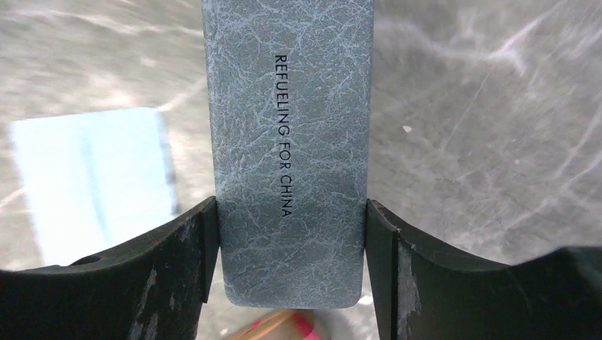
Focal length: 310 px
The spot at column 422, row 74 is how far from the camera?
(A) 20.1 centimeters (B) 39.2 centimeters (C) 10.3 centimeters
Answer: A
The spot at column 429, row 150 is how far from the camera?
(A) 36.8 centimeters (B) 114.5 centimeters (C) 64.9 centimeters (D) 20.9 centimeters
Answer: D
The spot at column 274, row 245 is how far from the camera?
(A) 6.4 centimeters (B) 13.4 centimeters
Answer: B
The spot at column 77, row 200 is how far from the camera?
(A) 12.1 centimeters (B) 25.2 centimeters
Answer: B
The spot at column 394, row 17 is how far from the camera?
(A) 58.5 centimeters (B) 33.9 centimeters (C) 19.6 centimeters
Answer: C
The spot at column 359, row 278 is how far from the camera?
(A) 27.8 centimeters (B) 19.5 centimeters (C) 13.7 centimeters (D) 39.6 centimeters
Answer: C
